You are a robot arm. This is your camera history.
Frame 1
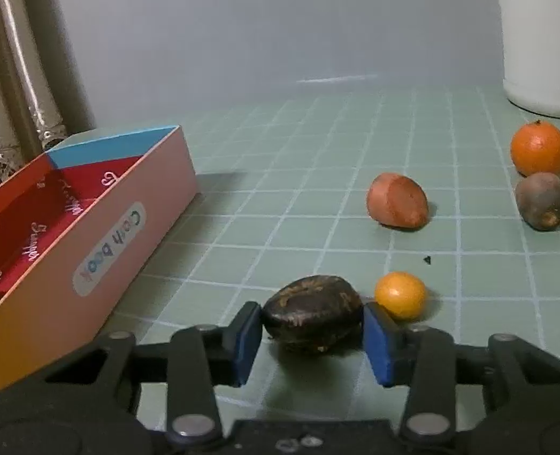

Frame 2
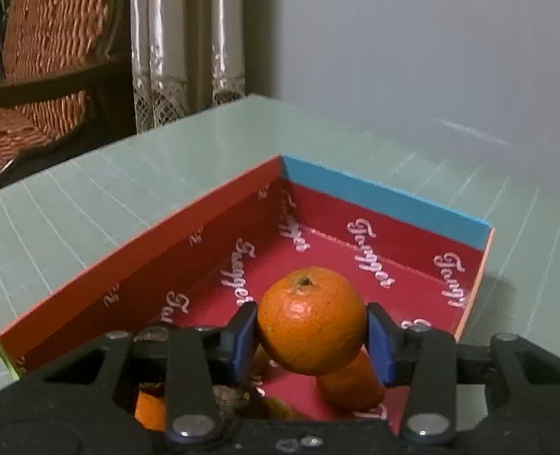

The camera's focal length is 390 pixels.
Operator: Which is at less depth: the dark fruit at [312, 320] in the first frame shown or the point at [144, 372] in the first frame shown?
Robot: The point at [144, 372] in the first frame shown is closest.
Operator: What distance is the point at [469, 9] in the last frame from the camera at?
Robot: Its depth is about 397 millimeters.
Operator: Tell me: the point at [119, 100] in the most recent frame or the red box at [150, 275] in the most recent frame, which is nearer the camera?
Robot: That would be the red box at [150, 275] in the most recent frame.
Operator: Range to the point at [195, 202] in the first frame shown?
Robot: That's 308 millimeters.
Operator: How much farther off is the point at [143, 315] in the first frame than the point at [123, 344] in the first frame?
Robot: 120 millimeters, approximately.
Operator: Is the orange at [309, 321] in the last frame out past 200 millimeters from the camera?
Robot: no
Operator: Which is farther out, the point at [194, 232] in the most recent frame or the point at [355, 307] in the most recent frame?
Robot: The more distant is the point at [194, 232] in the most recent frame.
